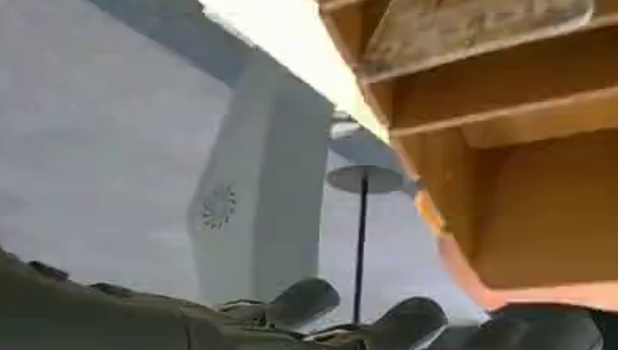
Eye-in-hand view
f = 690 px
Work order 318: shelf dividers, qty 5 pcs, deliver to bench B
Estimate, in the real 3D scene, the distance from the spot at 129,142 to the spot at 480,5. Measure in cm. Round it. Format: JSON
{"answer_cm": 238}

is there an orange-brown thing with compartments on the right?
yes

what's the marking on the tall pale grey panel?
a dark sunburst-like ring

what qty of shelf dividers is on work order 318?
5 pcs

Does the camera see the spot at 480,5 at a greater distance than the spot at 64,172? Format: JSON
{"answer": false}

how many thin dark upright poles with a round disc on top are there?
one

